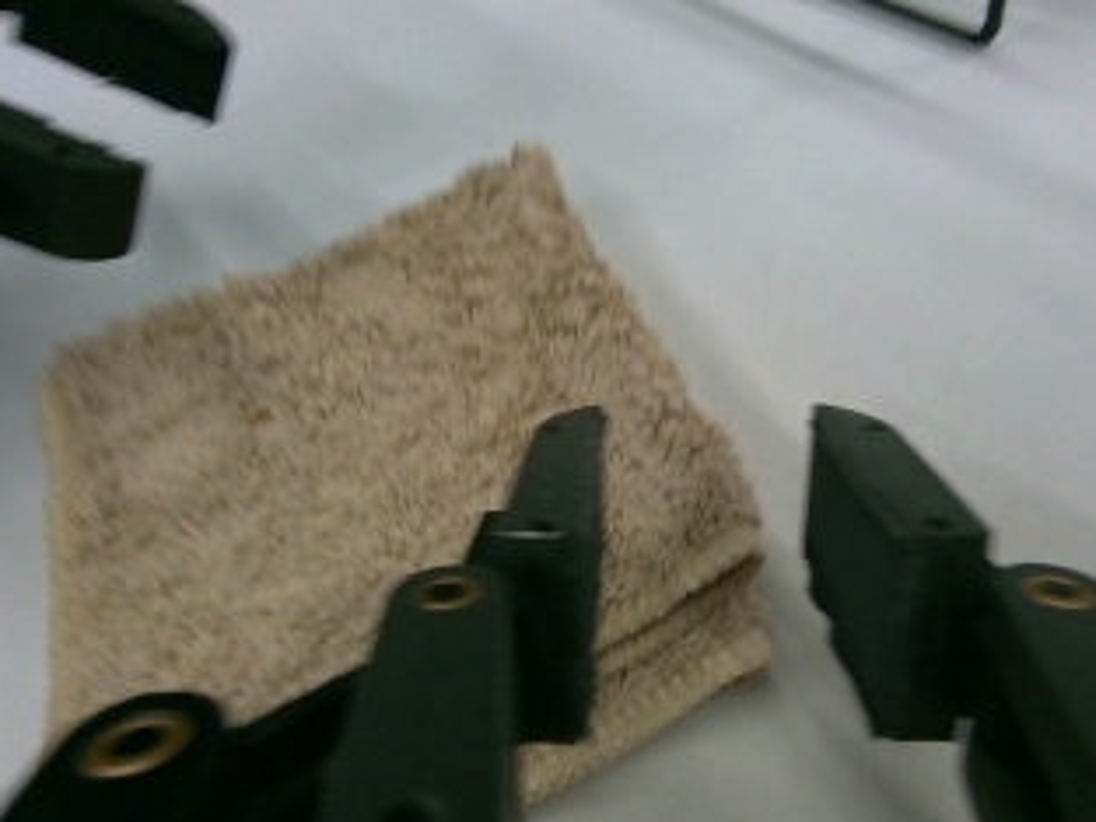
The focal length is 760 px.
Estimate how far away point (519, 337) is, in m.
0.152
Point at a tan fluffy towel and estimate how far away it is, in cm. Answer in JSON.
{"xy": [292, 421], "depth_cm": 15.4}
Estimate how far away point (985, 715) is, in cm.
6.8
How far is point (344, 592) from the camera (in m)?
0.130
